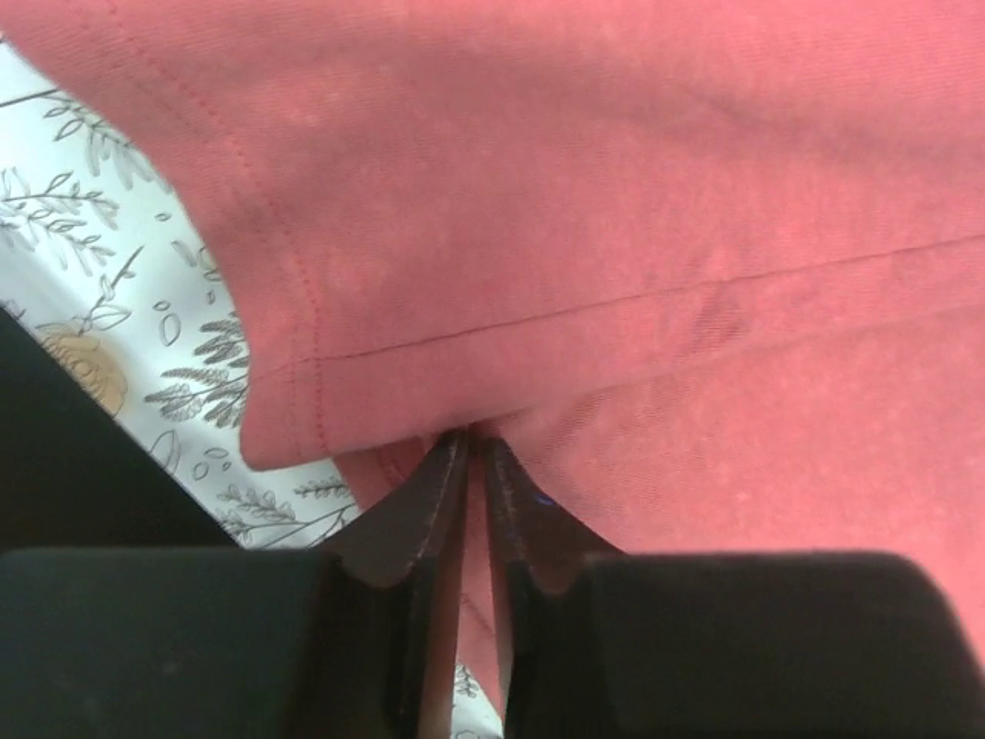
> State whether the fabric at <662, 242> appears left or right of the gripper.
Right.
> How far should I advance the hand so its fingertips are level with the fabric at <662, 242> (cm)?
About 2.2 centimetres.
